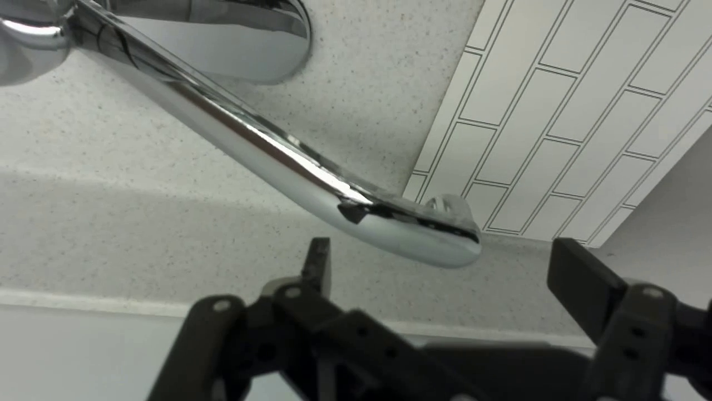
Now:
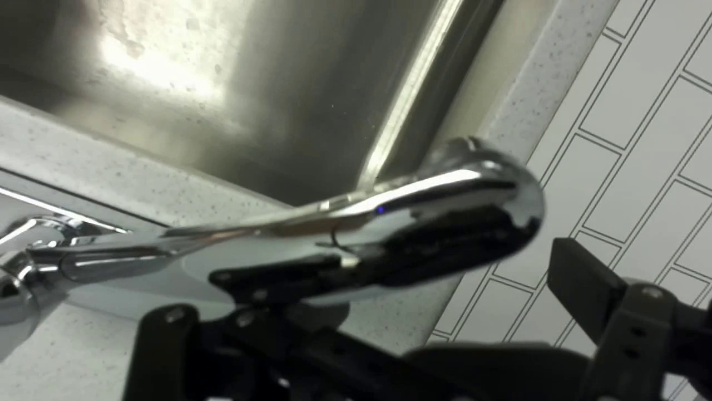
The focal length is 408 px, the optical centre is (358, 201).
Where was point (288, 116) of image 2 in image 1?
out of view
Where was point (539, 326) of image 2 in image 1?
[579, 31]
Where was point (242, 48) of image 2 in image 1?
out of view
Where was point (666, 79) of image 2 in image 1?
out of view
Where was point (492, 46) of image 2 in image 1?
out of view
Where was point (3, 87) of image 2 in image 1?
out of view
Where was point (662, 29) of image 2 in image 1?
out of view
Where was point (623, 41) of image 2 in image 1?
out of view
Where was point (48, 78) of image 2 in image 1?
out of view
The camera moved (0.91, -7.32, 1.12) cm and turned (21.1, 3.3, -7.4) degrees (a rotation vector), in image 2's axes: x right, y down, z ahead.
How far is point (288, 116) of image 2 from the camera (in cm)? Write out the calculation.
Match in image 1: out of view, so can't triangulate
Estimated depth: about 36.3 cm
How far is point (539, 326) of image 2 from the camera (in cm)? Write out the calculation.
Match in image 1: (579, 31)
Lens distortion: small
Corrected for the turn = (579, 31) rotated by (-21.1, -3.3, 7.4) degrees = (545, 217)
Disparity in y = 217 - 326 = -109 px
Pixels from centre = 217 - 201 = 16 px
Depth = (focal length * move down - pixels from centre * move ahead) / disparity = (408 * (-7.32) - 16 * 1.12) / (-109) = (-2986.56 - 17.92) / (-109) = -3004.48 / (-109) = 27.6 cm
